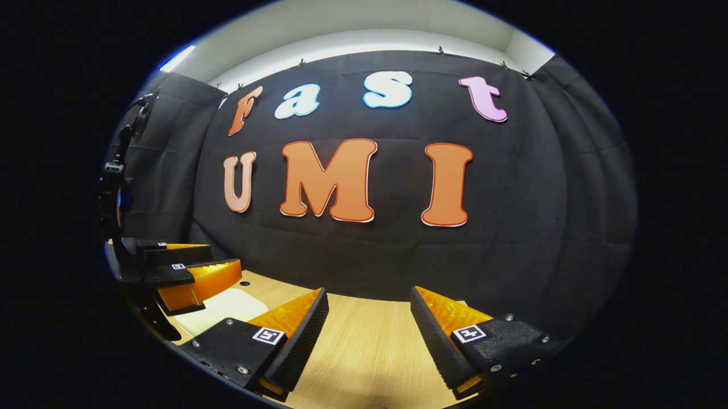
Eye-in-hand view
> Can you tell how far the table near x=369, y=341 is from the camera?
39.4 centimetres
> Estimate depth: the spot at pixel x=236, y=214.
69.3 centimetres
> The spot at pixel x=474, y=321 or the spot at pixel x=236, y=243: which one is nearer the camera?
The spot at pixel x=474, y=321
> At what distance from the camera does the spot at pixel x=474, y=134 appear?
49.3 centimetres
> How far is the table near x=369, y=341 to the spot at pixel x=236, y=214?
79.8 centimetres
